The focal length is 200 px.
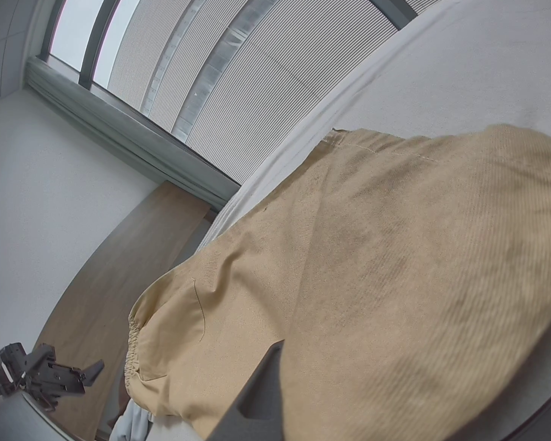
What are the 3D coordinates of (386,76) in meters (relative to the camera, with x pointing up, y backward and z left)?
(0.210, -0.221, -0.152)

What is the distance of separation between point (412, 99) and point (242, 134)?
3.740 feet

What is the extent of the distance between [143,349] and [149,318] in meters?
0.088

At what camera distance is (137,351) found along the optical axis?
275 millimetres

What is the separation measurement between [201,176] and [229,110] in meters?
0.446

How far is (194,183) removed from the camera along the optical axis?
1.287 m

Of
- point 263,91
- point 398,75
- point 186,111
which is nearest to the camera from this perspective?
point 398,75

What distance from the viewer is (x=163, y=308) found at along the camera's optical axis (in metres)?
0.276

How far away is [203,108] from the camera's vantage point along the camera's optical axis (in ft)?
3.581

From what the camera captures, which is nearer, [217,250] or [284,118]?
[217,250]

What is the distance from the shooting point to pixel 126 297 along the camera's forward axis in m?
0.762

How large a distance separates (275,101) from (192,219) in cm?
87.3

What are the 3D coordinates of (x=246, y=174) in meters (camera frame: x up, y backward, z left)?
(0.306, -1.294, 0.190)

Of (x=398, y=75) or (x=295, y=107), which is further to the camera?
(x=295, y=107)

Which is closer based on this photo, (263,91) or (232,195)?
(263,91)

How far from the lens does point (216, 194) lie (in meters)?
1.330

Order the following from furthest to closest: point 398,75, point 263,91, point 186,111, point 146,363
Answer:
point 186,111
point 263,91
point 146,363
point 398,75

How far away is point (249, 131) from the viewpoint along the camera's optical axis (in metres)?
1.126

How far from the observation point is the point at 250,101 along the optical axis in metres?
1.021

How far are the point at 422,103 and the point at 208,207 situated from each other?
4.620ft

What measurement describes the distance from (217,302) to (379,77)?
0.413 m

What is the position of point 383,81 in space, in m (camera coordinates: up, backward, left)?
(0.199, -0.220, -0.145)

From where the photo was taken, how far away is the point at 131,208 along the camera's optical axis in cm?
110.7
